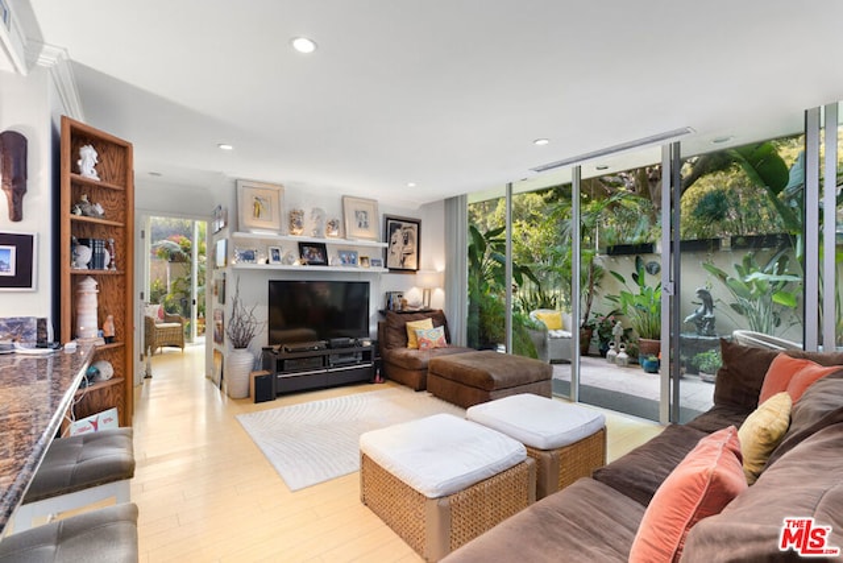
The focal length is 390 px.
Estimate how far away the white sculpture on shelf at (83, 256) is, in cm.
249.8
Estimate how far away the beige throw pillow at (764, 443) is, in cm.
134.5
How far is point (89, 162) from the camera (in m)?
2.504
